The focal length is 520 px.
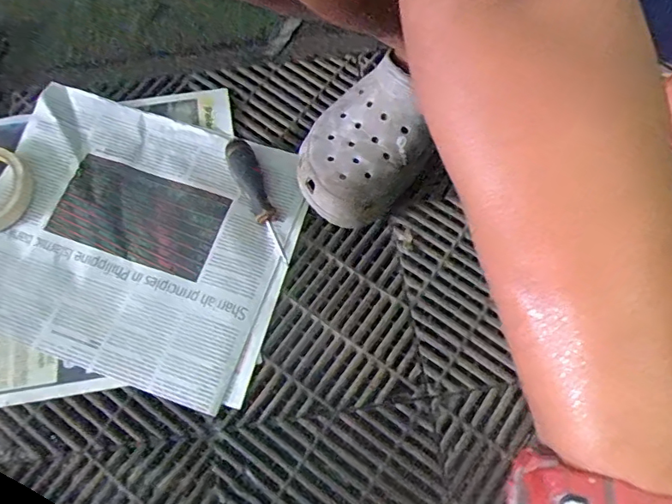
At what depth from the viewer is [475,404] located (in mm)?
489

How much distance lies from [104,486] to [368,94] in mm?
445

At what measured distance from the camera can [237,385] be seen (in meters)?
0.489

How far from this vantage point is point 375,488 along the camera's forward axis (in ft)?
1.512

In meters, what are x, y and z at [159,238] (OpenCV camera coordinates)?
(-0.182, -0.014, 0.536)

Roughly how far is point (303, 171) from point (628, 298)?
1.253ft

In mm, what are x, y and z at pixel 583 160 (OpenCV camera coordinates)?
(90, -33, 190)

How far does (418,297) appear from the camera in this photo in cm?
52.6

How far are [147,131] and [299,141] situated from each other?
0.168 meters

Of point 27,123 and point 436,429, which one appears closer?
point 436,429

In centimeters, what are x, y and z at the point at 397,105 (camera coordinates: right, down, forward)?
(6.1, -14.6, 51.5)

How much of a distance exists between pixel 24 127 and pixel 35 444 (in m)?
0.338

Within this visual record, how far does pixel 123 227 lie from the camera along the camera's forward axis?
54.0 centimetres

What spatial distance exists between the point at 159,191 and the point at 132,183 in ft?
0.099

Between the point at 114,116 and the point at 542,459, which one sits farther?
the point at 114,116

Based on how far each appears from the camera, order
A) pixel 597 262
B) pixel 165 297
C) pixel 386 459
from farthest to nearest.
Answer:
pixel 165 297, pixel 386 459, pixel 597 262

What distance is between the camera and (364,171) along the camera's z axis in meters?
0.517

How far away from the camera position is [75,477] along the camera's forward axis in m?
0.461

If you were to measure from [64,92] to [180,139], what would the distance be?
0.492ft

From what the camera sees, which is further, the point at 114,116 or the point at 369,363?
the point at 114,116

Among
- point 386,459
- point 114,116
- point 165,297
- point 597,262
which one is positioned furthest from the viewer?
point 114,116

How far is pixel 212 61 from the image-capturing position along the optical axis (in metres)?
0.641

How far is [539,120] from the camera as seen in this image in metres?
0.191
